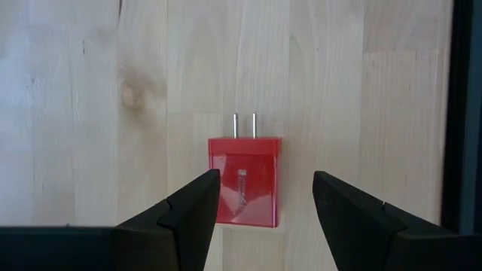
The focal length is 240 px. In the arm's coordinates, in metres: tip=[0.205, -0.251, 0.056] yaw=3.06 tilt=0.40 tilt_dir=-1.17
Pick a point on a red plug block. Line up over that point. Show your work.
Red plug block: at (245, 181)
Spot straight below the gripper: (272, 169)
Error right in the image ≈ -0.016 m
Error up in the image ≈ -0.007 m
Image right, in the arm's axes = (cos(yaw), sin(yaw)) = (cos(3.06), sin(3.06)) = (-0.997, 0.082)
Image up, in the arm's axes = (-sin(yaw), cos(yaw)) = (-0.082, -0.997)
Move = error right × image right + error up × image up = -0.016 × (-0.997, 0.082) + (-0.007) × (-0.082, -0.997) = (0.017, 0.006) m
Target = tip + move = (0.205, -0.251) + (0.017, 0.006) = (0.222, -0.245) m
Length of the move = √(0.017² + 0.006²) = 0.018 m
Already lined up (within 0.02 m)? 0.018 < 0.02, so yes
